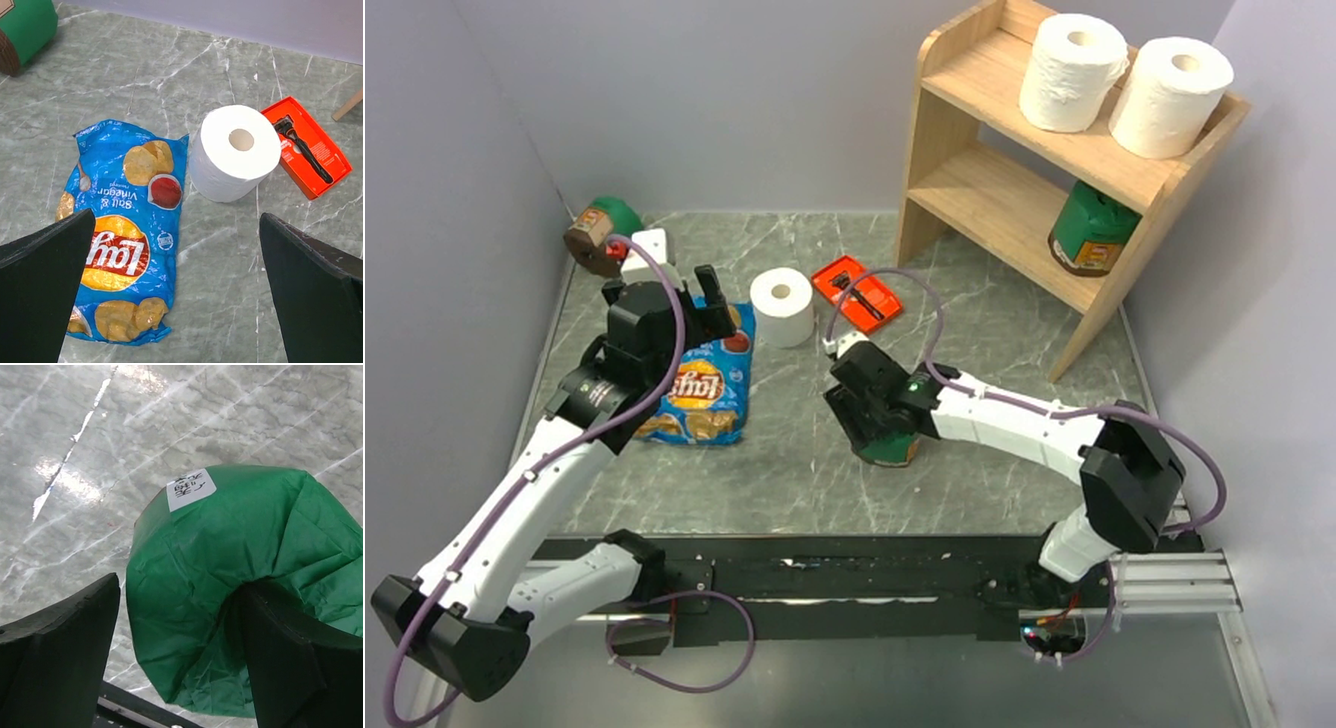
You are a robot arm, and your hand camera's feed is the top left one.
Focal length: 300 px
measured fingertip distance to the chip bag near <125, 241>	25.1 centimetres
